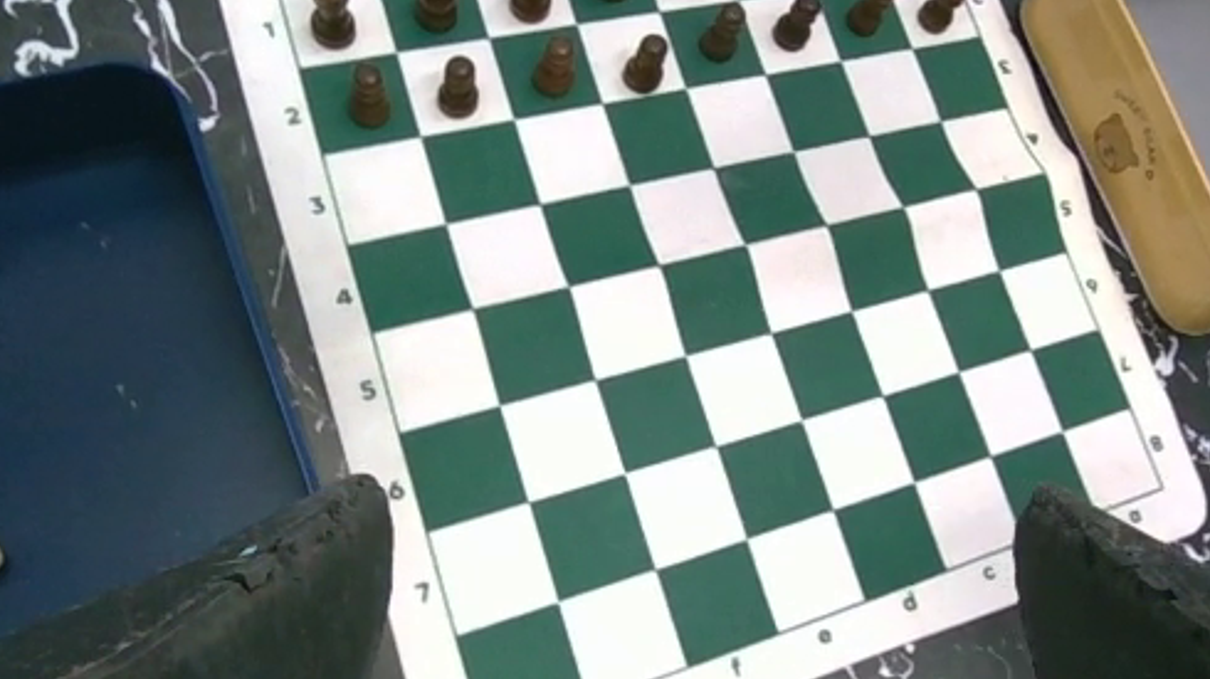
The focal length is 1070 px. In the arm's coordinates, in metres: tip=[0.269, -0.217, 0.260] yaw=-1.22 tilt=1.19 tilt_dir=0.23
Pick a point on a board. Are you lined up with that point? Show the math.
Board: pixel (724, 324)
Going straight down, the gripper lands at: (510, 624)
Gap right in the image ≈ 0.076 m
Gap up in the image ≈ 0.118 m
Image right, in the arm's axes = (cos(yaw), sin(yaw)) = (cos(-1.22), sin(-1.22)) = (0.344, -0.939)
Image up, in the arm's axes = (-sin(yaw), cos(yaw)) = (0.939, 0.344)
Move = gap right × image right + gap up × image up = 0.076 × (0.344, -0.939) + 0.118 × (0.939, 0.344) = (0.137, -0.031) m
New position = tip + move = (0.269, -0.217) + (0.137, -0.031) = (0.406, -0.248) m
Distance to move = √(0.137² + (-0.031)²) = 0.140 m
Lined up (within 0.02 m)? 0.140 ≥ 0.02, so no
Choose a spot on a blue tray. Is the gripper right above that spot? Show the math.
Blue tray: pixel (62, 391)
Going straight down, the gripper lands at: (510, 624)
Gap right in the image ≈ -0.152 m
Gap up in the image ≈ 0.073 m
Image right, in the arm's axes = (cos(yaw), sin(yaw)) = (cos(-1.22), sin(-1.22)) = (0.344, -0.939)
Image up, in the arm's axes = (-sin(yaw), cos(yaw)) = (0.939, 0.344)
Move = gap right × image right + gap up × image up = -0.152 × (0.344, -0.939) + 0.073 × (0.939, 0.344) = (0.016, 0.168) m
New position = tip + move = (0.269, -0.217) + (0.016, 0.168) = (0.285, -0.049) m
Distance to move = √(0.016² + 0.168²) = 0.169 m
Lined up (within 0.02 m)? 0.169 ≥ 0.02, so no
